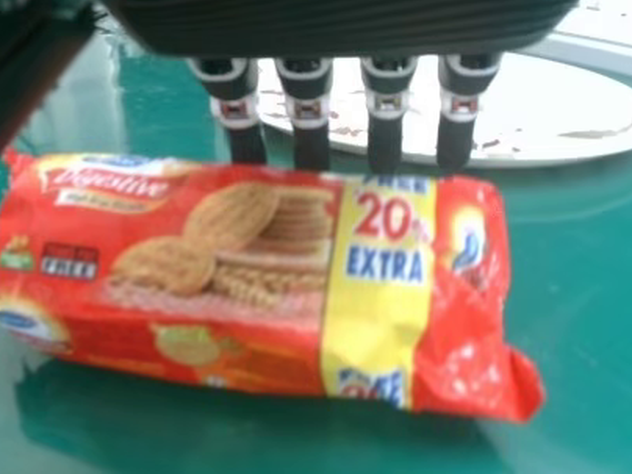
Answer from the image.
**Question:** Guess how far the packet at pixel (226, 282) is from the lens. I need it in m.
**Answer:** 0.122 m

**Question:** How far off is pixel (177, 288) from whoever took this picture (m)?
**Answer:** 0.123 m

**Question:** Kindly provide the distance between pixel (388, 305) and the packet at pixel (226, 282). I need it in m.
**Answer:** 0.034 m

**Question:** What distance separates pixel (8, 211) from the camera (m)?
**Answer:** 0.135 m

**Question:** Need depth of pixel (376, 380) from the camera. I need it in m.
**Answer:** 0.119 m

